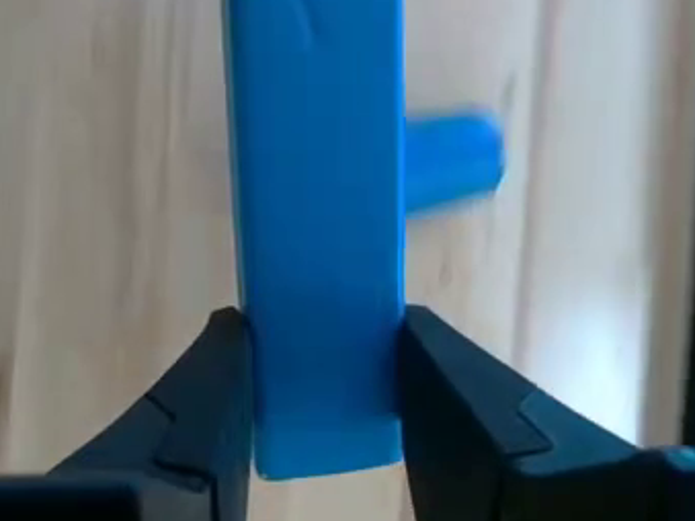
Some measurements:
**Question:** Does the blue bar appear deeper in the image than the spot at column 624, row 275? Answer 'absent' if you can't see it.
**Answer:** no

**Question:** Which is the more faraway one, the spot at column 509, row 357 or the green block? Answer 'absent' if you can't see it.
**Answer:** absent

